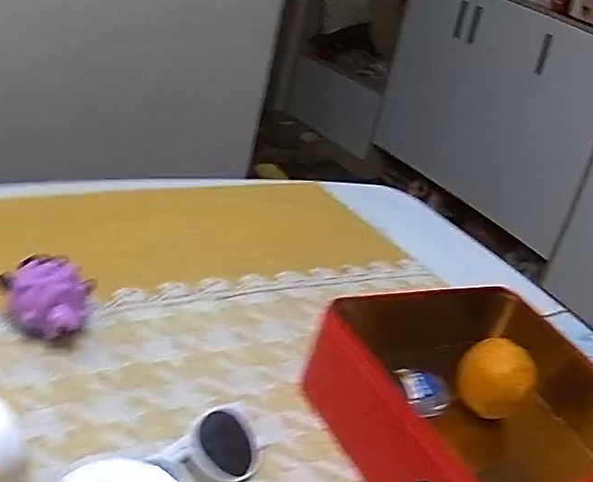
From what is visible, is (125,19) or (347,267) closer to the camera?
(347,267)

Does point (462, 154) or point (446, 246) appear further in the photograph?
point (462, 154)

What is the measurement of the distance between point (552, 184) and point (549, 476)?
2.02 metres

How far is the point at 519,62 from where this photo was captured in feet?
7.63

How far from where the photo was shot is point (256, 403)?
1.366ft

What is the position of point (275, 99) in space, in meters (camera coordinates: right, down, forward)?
(-0.090, -0.708, 3.390)

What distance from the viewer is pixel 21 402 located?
1.179 feet

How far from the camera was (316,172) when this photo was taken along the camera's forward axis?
9.641 feet

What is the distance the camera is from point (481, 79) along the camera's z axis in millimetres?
2469

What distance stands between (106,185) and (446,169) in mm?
2191

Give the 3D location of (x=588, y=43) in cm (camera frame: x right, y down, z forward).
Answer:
(100.2, -68.0, 210.0)

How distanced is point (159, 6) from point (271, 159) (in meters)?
1.66

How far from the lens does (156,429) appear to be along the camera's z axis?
1.223ft

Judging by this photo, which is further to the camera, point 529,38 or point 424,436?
point 529,38

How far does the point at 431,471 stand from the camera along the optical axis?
329 mm

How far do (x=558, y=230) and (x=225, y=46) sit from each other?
55.44 inches

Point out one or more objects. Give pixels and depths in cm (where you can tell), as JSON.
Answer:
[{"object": "small jar", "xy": [421, 389]}, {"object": "purple toy", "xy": [48, 302], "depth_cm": 39.6}, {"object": "red tin box", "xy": [405, 439], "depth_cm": 34.8}]

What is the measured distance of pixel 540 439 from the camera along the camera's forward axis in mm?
452
